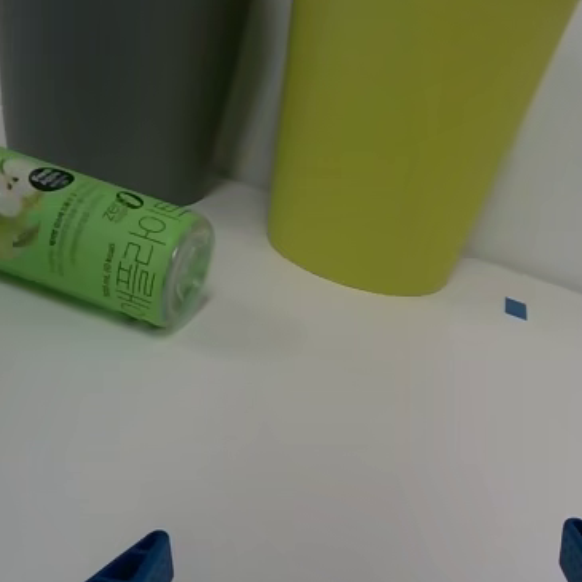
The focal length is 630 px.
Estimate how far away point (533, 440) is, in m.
0.351
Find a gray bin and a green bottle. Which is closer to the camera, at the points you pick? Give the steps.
Gray bin: at (121, 18), depth ≈ 40.3 cm
Green bottle: at (66, 230), depth ≈ 30.5 cm
Comparison: 30.5 < 40.3
Closer: green bottle
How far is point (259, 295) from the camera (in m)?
0.411
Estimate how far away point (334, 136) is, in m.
0.416
